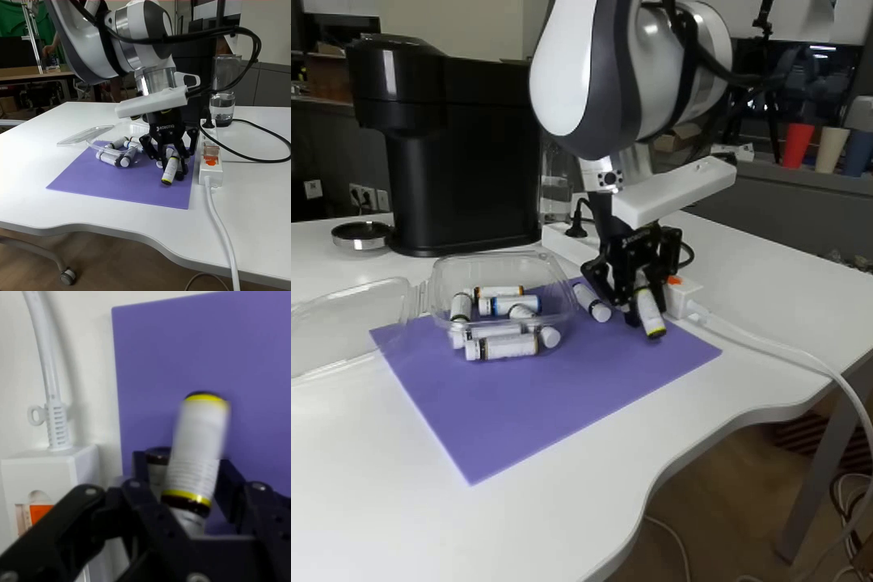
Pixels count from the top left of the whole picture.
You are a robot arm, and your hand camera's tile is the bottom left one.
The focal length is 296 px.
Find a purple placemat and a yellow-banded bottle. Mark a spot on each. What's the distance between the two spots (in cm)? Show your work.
Purple placemat: pixel (270, 372), depth ≈ 16.2 cm
Yellow-banded bottle: pixel (198, 432), depth ≈ 15.3 cm
Gap in the image plane ≈ 5.3 cm
Depth gap = 16.2 − 15.3 = 0.9 cm
Total distance = √(gap in the image plane² + depth gap²) = √(5.3² + 0.9²) = 5.4 cm
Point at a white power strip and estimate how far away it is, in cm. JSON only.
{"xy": [48, 473], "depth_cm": 16.3}
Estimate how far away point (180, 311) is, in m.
0.169
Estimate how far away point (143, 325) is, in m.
0.175
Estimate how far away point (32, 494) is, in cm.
17.0
